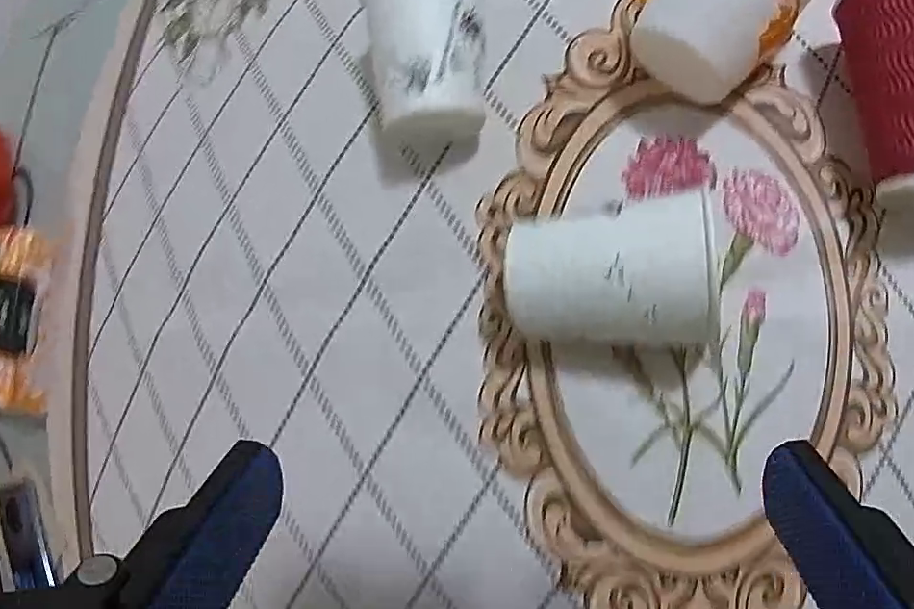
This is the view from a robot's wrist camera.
Q: If a waterline drawn on the image rose steadily from its bottom edge, which of the white paper cup at (608,273) or the white printed cup at (426,50) would it reach first?
A: the white paper cup
Q: Which side of the image centre is crowded by the red ribbed cup at (913,94), right or left?
A: right
Q: Would pushing the white printed cup at (426,50) away from the red ribbed cup at (913,94) send it rightward in this image?
A: no
Q: To get the orange-wrapped white cup at (717,16) sliding toward the white printed cup at (426,50), which side of it do I hit, left or right, camera view?
A: right
